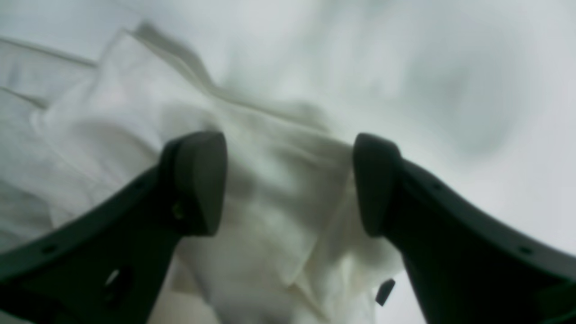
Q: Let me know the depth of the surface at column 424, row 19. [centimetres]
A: 14.7 cm.
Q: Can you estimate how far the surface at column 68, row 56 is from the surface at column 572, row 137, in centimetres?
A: 33.9 cm.
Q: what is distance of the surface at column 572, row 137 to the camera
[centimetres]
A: 14.6 cm.
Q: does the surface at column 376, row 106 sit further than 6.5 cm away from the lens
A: Yes.
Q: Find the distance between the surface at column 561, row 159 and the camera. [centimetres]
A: 14.8 cm.
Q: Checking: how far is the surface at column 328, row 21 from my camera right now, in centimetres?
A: 15.2 cm.
